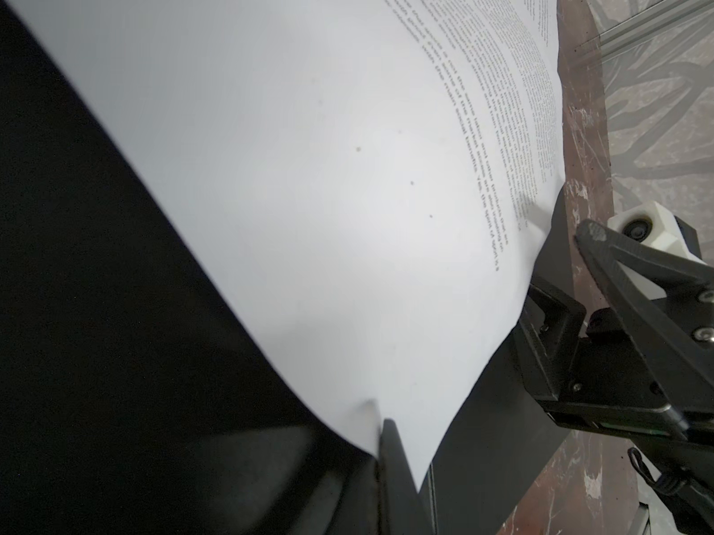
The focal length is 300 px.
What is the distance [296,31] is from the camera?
0.082 metres

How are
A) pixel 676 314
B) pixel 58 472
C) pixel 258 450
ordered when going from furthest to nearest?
1. pixel 676 314
2. pixel 258 450
3. pixel 58 472

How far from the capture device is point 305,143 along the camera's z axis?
0.081 metres

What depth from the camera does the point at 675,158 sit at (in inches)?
17.18

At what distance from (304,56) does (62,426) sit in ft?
0.309

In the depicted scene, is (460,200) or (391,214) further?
(460,200)

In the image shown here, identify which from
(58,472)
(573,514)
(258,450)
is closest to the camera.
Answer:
(58,472)

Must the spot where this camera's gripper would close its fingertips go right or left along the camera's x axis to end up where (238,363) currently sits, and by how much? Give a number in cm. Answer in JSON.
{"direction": "left", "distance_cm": 3.8}

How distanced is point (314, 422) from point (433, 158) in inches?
3.70

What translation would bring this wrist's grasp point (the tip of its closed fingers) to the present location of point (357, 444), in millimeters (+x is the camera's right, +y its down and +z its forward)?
(-6, 5, 7)

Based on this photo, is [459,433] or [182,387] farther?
[459,433]

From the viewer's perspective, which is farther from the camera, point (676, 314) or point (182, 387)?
point (676, 314)

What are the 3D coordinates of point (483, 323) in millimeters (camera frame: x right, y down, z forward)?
(61, 25, 139)

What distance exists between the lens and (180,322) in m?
0.075

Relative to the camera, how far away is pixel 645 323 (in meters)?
0.111

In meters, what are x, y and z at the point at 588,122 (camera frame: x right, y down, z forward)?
(0.315, -0.184, 0.381)

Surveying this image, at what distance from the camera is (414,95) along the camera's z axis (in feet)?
0.349

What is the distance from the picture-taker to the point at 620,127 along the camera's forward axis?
0.497 meters

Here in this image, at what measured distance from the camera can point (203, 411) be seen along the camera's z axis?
0.076 meters

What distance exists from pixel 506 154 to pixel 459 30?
0.188 feet

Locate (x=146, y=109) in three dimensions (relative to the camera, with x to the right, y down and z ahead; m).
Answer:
(-0.044, -0.031, 0.067)

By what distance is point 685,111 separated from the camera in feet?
1.424

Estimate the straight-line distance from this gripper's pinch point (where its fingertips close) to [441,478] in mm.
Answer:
57

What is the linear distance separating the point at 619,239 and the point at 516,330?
0.066 metres

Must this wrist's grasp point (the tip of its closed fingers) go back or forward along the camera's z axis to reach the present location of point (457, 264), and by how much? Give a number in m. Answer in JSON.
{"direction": "forward", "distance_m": 0.027}

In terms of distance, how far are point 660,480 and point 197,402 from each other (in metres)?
0.218
